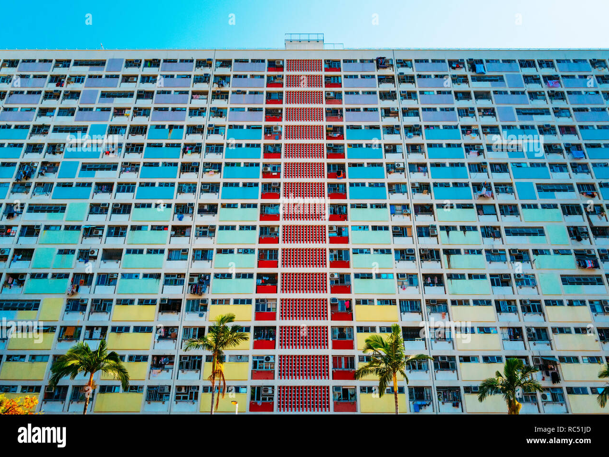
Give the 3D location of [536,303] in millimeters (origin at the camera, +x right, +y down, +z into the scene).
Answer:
(24563, 7923, 41577)

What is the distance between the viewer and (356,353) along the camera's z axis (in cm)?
3913

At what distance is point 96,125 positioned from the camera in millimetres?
49640

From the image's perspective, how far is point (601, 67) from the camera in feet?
173

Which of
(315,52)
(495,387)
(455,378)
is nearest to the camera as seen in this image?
(495,387)

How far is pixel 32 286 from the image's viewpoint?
42.0m

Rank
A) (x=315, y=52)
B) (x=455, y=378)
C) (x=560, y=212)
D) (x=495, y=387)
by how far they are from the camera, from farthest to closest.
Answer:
(x=315, y=52) > (x=560, y=212) > (x=455, y=378) > (x=495, y=387)

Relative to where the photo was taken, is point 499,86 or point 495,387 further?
point 499,86

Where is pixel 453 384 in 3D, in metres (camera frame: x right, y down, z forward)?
(14.38, 15.09, 37.95)

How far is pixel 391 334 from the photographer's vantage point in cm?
3191

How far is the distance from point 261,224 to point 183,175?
11531 millimetres

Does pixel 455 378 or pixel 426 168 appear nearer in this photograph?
pixel 455 378

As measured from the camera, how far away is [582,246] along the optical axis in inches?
1724

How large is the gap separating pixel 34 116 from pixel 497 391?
60396mm

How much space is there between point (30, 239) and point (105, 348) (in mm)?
17229

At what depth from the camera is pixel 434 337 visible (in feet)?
131

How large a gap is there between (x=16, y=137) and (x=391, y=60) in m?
49.5

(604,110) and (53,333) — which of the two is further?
(604,110)

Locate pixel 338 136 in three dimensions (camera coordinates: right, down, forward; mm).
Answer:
(4333, -11584, 49377)

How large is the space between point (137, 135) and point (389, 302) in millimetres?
36760

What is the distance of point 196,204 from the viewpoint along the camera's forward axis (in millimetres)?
45774

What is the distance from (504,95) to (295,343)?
41188 mm

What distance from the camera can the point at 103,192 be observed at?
4627cm
